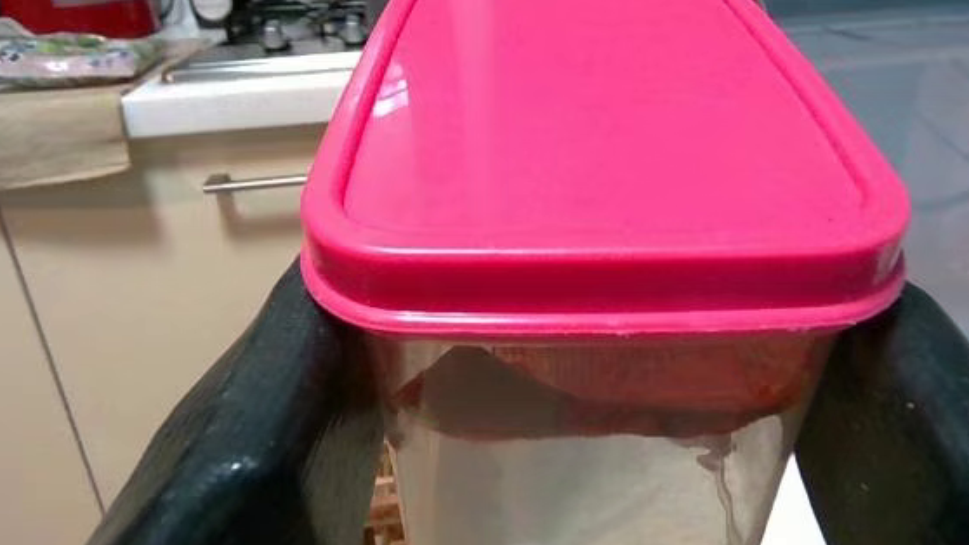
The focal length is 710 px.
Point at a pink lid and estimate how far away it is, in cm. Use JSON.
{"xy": [570, 148], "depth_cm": 8.0}
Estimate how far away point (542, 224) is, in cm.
6.6
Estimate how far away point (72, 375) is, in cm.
68.4
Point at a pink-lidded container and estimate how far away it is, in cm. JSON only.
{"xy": [601, 224], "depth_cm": 6.6}
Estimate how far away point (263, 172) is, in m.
0.632
